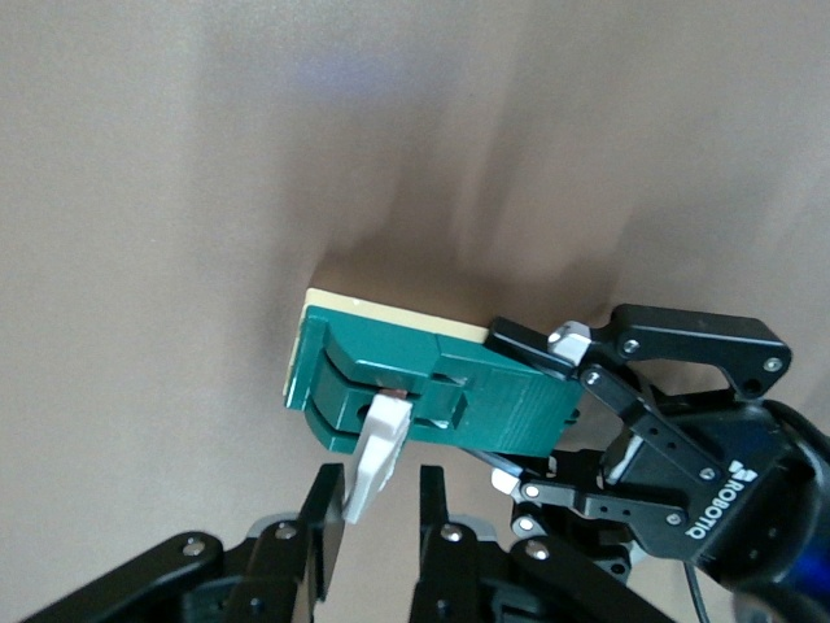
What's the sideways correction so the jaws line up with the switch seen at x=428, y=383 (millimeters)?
right by 15
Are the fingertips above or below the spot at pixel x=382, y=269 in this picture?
below
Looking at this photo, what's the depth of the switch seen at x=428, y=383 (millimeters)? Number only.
188
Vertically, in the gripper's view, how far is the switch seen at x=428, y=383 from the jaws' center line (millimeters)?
up by 31
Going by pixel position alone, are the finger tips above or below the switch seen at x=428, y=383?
below
